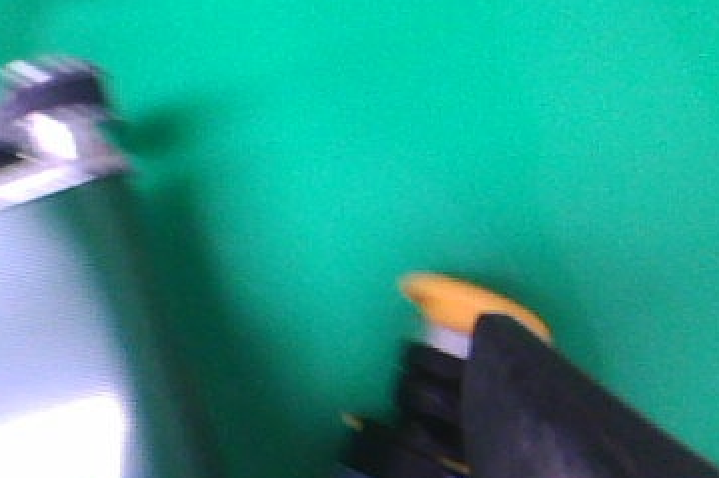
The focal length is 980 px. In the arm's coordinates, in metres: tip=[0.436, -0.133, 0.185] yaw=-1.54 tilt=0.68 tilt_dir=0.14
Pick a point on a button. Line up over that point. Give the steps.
Button: at (429, 477)
Going straight down, the gripper lands at: (282, 434)
Error right in the picture ≈ 0.037 m
Error up in the picture ≈ -0.012 m
Picture right, in the arm's axes = (cos(yaw), sin(yaw)) = (cos(-1.54), sin(-1.54)) = (0.031, -1.000)
Picture up, in the arm's axes = (-sin(yaw), cos(yaw)) = (1.000, 0.031)
Move = error right × picture right + error up × picture up = 0.037 × (0.031, -1.000) + (-0.012) × (1.000, 0.031) = (-0.011, -0.037) m
Target = tip + move = (0.436, -0.133) + (-0.011, -0.037) = (0.425, -0.170) m
Distance to move = √((-0.011)² + (-0.037)²) = 0.039 m
Lined up to begin with (within 0.02 m)? 0.039 ≥ 0.02, so no
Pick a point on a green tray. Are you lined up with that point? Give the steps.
Green tray: at (539, 17)
Going straight down, the gripper lands at: (282, 434)
Error right in the picture ≈ 0.085 m
Error up in the picture ≈ 0.120 m
Picture right, in the arm's axes = (cos(yaw), sin(yaw)) = (cos(-1.54), sin(-1.54)) = (0.031, -1.000)
Picture up, in the arm's axes = (-sin(yaw), cos(yaw)) = (1.000, 0.031)
Move = error right × picture right + error up × picture up = 0.085 × (0.031, -1.000) + 0.120 × (1.000, 0.031) = (0.123, -0.081) m
Target = tip + move = (0.436, -0.133) + (0.123, -0.081) = (0.559, -0.214) m
Distance to move = √(0.123² + (-0.081)²) = 0.147 m
Lined up (within 0.02 m)? 0.147 ≥ 0.02, so no
